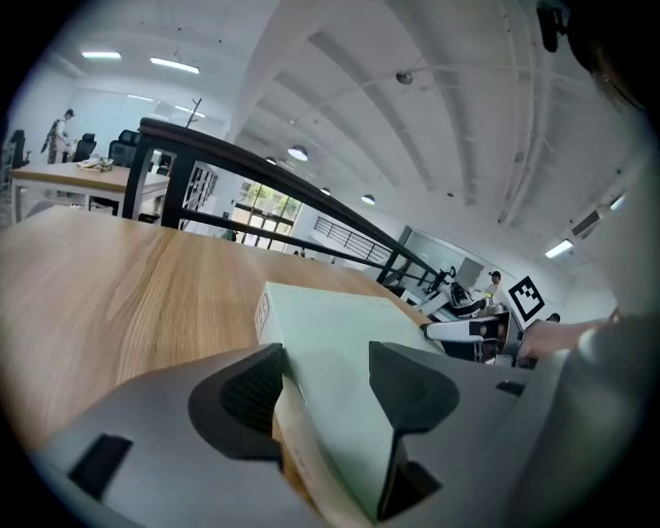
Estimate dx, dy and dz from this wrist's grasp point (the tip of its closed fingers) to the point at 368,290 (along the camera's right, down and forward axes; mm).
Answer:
(150, 44, 502)

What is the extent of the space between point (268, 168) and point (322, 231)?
8.507 metres

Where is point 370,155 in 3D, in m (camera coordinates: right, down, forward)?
(1.426, -3.807, 4.621)

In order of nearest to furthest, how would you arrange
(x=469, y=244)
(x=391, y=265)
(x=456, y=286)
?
(x=456, y=286), (x=391, y=265), (x=469, y=244)

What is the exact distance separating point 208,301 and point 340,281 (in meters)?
0.428

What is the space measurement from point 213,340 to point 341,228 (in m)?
8.166

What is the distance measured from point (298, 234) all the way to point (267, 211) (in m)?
2.172

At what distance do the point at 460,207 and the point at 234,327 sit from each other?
22.427ft

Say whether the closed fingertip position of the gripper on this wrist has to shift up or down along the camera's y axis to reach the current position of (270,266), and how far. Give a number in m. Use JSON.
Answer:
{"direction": "up", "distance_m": 0.052}

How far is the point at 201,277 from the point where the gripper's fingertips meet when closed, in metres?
0.277

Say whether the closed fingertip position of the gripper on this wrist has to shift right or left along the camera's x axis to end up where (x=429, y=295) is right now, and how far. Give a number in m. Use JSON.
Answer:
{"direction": "right", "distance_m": 0.745}

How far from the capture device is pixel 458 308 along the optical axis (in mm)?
857

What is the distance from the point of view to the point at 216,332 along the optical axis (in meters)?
0.170

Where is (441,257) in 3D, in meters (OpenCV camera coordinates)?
(4.560, -0.354, 5.537)

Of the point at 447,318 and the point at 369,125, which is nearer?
the point at 447,318

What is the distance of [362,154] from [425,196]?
2.924 m

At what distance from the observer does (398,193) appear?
5.994 meters

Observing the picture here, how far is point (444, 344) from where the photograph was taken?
0.640ft

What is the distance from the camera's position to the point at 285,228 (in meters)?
8.939

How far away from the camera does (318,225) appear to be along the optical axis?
901.5 cm

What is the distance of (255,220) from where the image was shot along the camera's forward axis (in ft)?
25.655

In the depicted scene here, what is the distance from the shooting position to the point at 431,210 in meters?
5.170

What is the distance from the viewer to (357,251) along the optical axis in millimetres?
7452

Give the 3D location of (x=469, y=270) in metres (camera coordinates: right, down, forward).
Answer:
(5.578, 0.186, 4.989)

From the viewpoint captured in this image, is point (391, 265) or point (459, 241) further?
point (459, 241)

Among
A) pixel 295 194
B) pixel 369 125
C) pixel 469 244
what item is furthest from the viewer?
pixel 469 244

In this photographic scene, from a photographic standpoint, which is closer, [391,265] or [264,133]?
[391,265]
